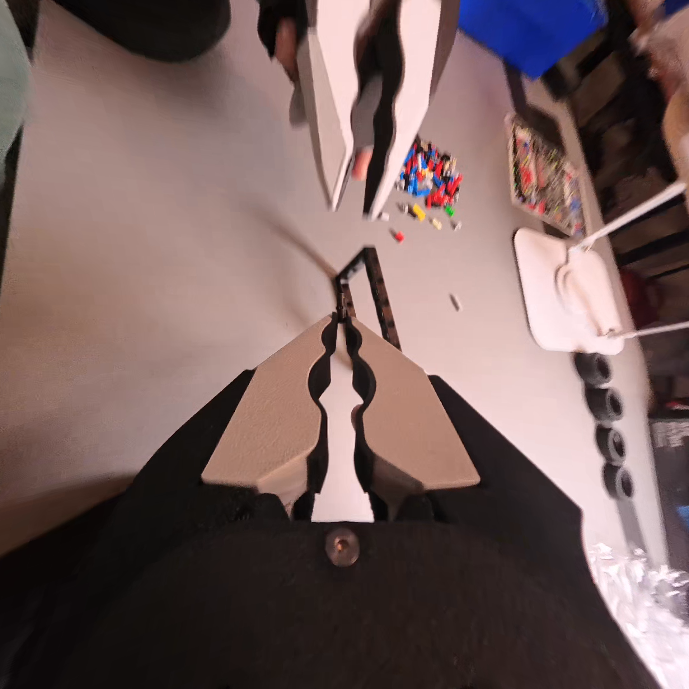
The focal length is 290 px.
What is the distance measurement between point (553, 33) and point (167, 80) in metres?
0.583

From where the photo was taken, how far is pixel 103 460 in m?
0.162

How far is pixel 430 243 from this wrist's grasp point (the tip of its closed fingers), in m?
0.214

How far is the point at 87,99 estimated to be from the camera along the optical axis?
0.200 m

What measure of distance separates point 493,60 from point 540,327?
1.503 feet

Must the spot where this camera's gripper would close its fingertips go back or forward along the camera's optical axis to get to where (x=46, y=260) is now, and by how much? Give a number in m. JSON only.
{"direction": "forward", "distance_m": 0.019}

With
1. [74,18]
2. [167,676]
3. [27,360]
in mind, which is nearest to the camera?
[167,676]

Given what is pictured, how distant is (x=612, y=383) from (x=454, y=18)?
19.25 inches

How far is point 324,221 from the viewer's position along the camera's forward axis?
0.264 metres

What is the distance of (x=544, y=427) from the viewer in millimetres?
335

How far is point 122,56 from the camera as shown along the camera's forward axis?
21.7cm

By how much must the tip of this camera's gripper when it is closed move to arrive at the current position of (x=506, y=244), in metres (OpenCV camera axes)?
(0.213, -0.117, 0.228)

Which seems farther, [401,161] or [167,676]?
[401,161]

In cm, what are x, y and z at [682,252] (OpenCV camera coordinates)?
(174.5, -47.5, 149.3)

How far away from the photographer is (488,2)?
16.28 inches

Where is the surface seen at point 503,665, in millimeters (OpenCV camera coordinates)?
(21, 42, 38)

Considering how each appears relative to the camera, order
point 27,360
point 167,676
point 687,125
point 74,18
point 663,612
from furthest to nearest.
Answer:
point 663,612
point 687,125
point 74,18
point 27,360
point 167,676

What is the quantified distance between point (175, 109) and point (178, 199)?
3.10 inches

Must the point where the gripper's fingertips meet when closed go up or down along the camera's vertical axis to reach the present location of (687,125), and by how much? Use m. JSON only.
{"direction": "up", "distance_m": 0.199}

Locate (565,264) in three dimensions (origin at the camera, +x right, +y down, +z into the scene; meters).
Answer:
(0.327, -0.119, 0.428)

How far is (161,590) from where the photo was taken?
0.044m

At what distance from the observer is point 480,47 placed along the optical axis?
1.536 feet

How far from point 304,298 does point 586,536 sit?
1.338 feet

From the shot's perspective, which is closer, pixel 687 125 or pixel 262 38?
pixel 262 38

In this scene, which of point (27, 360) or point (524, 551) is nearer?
point (524, 551)

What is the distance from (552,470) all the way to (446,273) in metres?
0.251

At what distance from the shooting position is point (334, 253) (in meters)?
0.260
